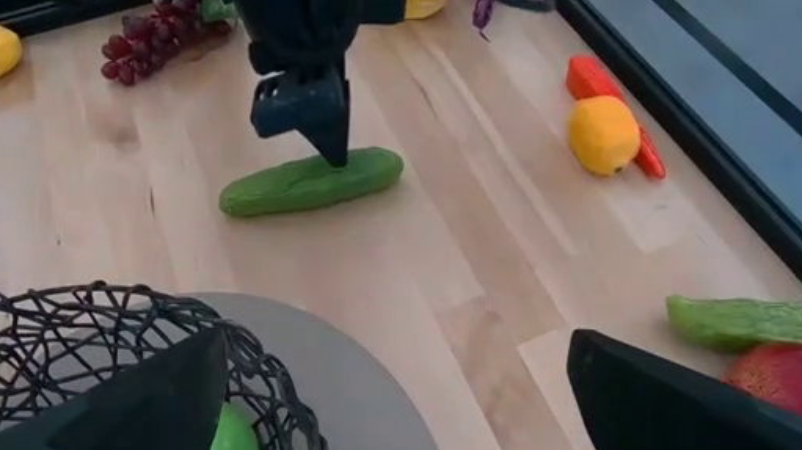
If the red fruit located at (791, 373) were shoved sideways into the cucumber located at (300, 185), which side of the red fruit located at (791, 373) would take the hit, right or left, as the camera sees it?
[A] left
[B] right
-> A
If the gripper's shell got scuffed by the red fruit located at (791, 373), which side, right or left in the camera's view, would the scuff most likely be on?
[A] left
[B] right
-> B
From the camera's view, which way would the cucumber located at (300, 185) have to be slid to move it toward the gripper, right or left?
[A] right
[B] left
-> A
